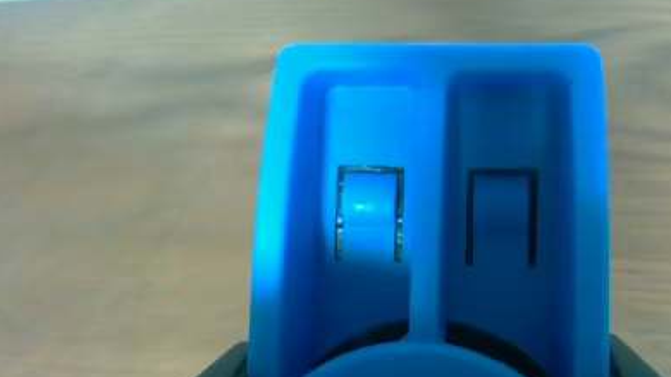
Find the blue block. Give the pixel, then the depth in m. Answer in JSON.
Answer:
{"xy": [434, 260], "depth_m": 0.079}

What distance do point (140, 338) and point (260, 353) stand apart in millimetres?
294

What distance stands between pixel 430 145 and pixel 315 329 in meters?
0.033

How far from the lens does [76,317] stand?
36.7 cm

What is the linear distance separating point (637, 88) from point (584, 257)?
0.284 metres

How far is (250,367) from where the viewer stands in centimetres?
8.4

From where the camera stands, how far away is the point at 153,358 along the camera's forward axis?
34.3cm

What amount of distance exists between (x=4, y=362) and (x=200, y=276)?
13.3 cm

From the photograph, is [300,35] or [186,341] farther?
[300,35]

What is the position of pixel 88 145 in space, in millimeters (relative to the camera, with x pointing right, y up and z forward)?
(-168, 30, 411)

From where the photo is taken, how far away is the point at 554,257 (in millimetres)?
82

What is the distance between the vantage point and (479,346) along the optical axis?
0.260 ft

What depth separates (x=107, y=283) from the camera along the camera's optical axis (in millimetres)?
369

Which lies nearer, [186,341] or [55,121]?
[186,341]

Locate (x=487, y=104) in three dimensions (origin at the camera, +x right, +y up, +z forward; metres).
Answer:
(0.024, 0.013, 0.087)

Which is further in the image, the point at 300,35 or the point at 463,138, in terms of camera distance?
the point at 300,35

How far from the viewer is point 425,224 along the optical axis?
3.15 inches

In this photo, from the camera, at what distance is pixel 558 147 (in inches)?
3.26
